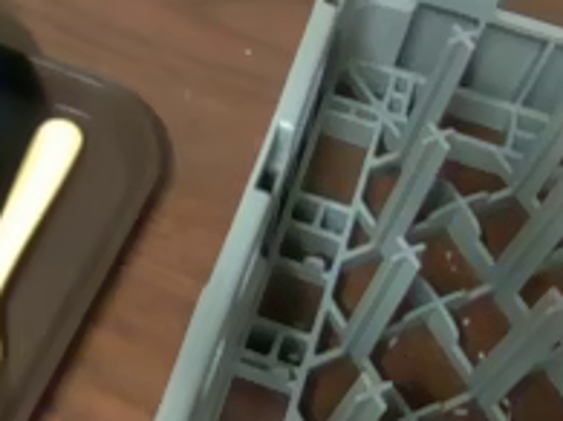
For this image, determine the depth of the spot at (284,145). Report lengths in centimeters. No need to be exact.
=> Along the camera's viewing axis, the spot at (284,145) is 34 centimeters out.
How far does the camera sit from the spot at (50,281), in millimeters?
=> The spot at (50,281) has a depth from the camera of 397 millimeters.
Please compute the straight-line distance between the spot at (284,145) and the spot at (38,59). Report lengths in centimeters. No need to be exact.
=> The direct distance between the spot at (284,145) and the spot at (38,59) works out to 17 centimeters.
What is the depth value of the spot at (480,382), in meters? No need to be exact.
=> In this image, the depth of the spot at (480,382) is roughly 0.39 meters.
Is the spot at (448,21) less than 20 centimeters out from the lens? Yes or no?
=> No.
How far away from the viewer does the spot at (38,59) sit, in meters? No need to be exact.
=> The z-distance from the camera to the spot at (38,59) is 0.45 meters.
